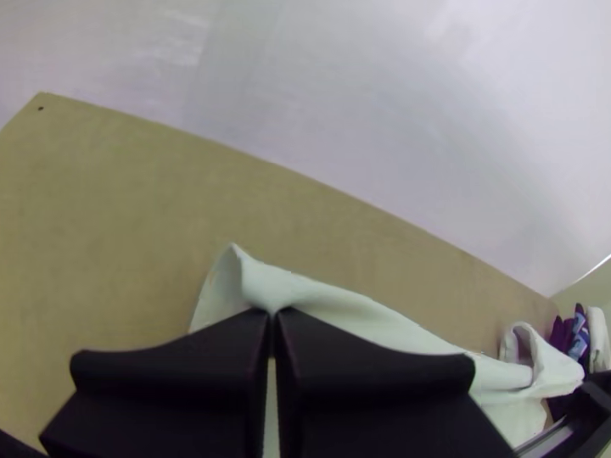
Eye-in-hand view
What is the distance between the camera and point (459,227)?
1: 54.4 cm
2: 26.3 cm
1

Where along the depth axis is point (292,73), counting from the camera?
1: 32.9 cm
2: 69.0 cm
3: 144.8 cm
1

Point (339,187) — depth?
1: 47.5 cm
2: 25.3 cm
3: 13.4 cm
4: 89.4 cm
1

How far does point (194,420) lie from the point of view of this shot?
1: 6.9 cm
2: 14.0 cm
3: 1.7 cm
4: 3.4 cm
4

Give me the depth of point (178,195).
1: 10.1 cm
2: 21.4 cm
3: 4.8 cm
2

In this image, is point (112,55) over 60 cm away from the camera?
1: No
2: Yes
1

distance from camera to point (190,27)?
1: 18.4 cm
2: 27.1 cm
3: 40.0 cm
2

